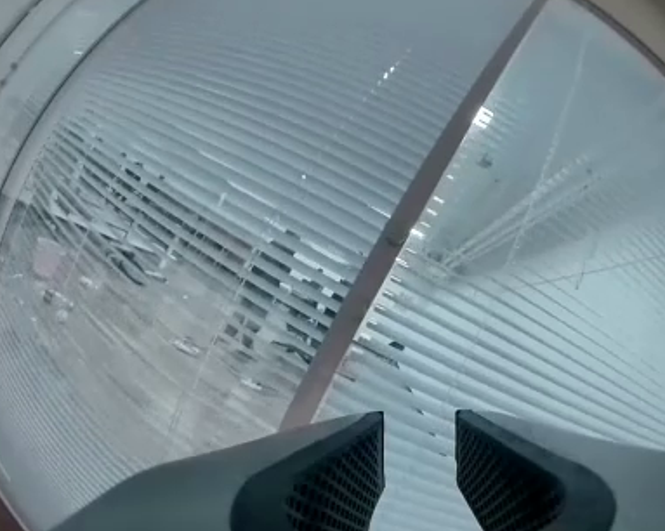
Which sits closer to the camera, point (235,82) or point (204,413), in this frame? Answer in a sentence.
Comparing point (235,82) with point (204,413), the nearer to the camera is point (204,413).
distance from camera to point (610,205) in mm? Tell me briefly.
Point (610,205) has a depth from the camera of 284 mm.
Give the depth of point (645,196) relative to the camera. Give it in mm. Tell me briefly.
The scene depth at point (645,196) is 270 mm.
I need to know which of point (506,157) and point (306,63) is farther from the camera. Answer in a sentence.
Depth comparison of point (506,157) and point (306,63): the farther is point (306,63).
